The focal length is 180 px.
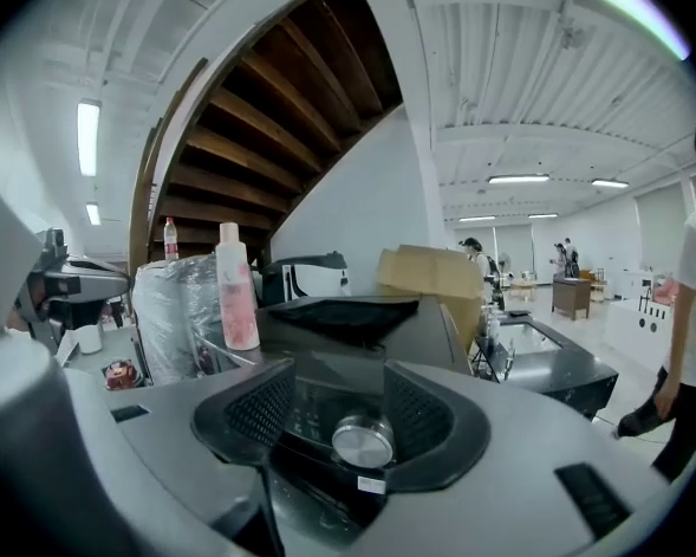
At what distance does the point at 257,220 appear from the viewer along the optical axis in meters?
1.633

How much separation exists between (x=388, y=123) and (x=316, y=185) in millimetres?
923

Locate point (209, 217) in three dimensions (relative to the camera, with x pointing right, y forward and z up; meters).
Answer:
(-1.134, 1.191, 0.499)

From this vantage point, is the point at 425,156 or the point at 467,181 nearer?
the point at 425,156

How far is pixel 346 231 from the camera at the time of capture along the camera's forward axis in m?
1.638

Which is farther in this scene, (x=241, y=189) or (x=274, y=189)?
(x=274, y=189)

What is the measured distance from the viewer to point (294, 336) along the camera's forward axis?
10.58 inches

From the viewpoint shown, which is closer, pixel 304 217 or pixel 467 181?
pixel 304 217

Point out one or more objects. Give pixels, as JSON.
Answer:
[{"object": "dial", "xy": [362, 441]}]

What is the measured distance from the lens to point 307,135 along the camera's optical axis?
117.4cm

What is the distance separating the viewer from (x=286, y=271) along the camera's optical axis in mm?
1264

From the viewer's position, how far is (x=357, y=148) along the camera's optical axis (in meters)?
1.451

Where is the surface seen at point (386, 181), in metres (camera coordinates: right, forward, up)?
(0.352, 1.449, 0.860)

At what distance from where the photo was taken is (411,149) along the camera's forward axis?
1339mm

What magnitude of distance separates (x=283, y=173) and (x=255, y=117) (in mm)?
570

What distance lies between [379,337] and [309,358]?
0.333ft

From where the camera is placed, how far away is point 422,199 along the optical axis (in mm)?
1395

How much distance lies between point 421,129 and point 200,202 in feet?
7.170
